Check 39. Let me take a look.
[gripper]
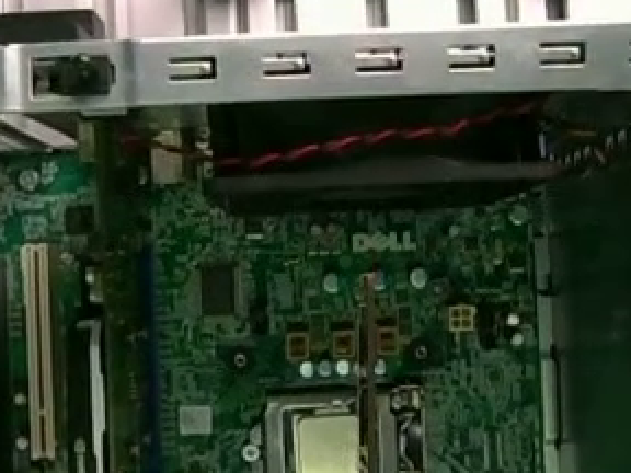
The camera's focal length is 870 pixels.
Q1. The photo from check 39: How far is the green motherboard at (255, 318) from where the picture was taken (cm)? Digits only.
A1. 35.8

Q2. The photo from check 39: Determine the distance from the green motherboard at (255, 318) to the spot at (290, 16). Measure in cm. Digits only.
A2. 13.4

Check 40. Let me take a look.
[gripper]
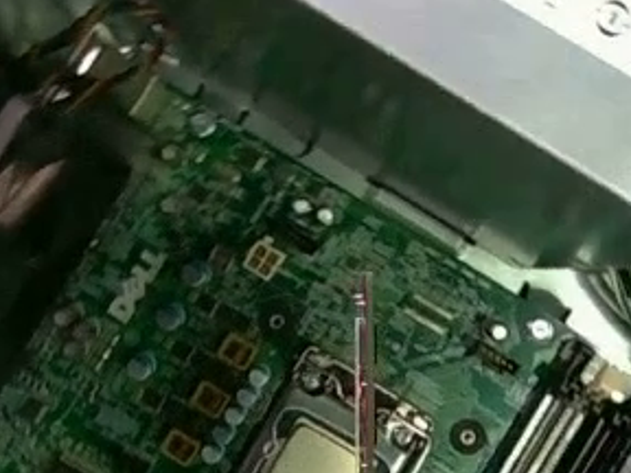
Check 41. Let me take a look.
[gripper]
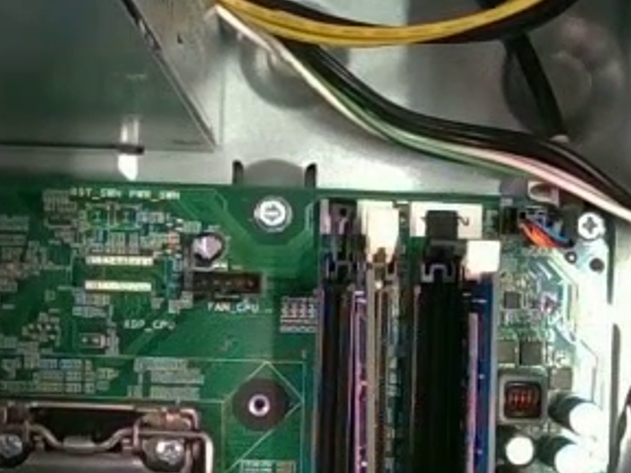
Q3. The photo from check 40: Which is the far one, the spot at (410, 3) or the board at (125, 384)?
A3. board at (125, 384)

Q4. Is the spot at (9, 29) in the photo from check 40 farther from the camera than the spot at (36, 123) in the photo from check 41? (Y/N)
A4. Y

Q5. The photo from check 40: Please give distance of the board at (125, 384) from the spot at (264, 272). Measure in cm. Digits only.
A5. 6.0

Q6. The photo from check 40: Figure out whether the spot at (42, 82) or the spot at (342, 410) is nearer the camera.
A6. spot at (42, 82)

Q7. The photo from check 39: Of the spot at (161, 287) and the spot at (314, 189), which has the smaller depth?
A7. spot at (314, 189)

